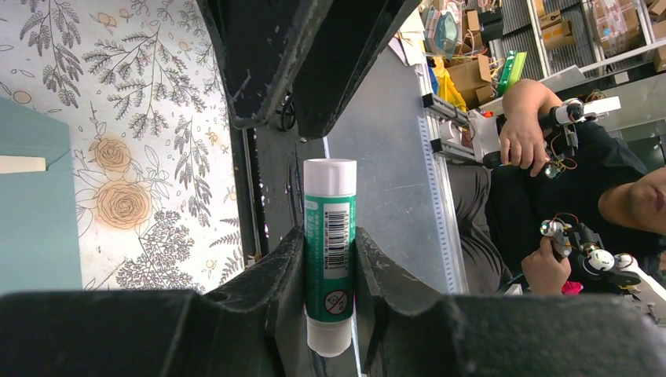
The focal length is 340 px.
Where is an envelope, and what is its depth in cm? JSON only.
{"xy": [40, 259], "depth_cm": 22.6}
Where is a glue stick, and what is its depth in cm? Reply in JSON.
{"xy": [329, 174], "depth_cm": 11.7}
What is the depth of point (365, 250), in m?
0.111
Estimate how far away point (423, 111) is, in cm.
78.9
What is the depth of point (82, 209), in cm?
24.9
